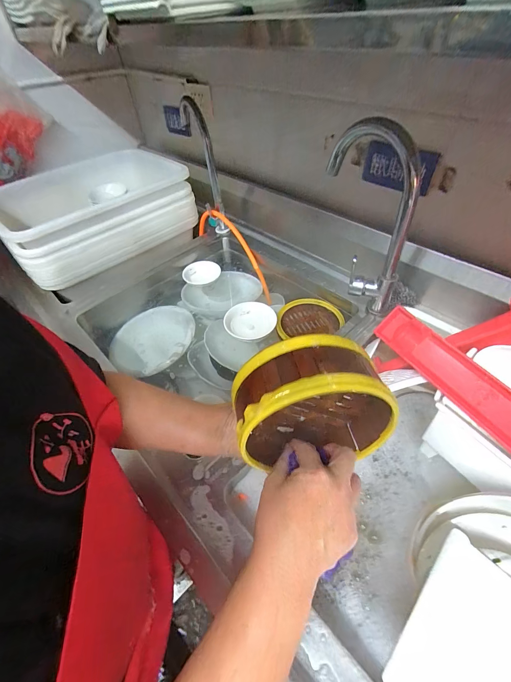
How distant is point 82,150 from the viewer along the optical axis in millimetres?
1125

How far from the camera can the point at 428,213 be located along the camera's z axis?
1.969 feet

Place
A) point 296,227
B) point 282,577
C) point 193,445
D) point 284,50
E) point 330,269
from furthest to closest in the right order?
point 296,227, point 330,269, point 284,50, point 193,445, point 282,577

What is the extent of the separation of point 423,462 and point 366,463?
101 mm

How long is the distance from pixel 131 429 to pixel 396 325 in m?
0.495

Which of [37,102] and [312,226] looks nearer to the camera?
[312,226]

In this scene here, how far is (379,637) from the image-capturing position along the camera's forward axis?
0.370m

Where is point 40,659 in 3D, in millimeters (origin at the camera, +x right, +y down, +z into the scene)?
(-117, 174, 159)

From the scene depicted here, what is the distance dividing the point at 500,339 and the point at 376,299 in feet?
0.765

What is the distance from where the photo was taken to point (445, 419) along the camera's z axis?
47.6 cm

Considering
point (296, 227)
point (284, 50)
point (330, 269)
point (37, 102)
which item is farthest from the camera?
point (37, 102)

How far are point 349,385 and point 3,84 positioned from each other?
1331 millimetres

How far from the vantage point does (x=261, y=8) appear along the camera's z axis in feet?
1.433

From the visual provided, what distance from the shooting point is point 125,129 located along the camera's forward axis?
3.862 ft

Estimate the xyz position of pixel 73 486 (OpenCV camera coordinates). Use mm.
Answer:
(-143, 114, 228)

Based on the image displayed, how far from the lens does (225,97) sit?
32.43 inches

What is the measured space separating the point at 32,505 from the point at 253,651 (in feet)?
0.592

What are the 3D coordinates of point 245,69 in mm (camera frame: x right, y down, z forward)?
(-23, -614, 658)

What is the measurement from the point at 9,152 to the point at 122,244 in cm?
52.0

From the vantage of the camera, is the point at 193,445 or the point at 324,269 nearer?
the point at 193,445

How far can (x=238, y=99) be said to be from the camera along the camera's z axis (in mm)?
818

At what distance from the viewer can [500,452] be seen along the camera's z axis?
433mm

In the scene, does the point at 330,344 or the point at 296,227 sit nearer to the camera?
the point at 330,344
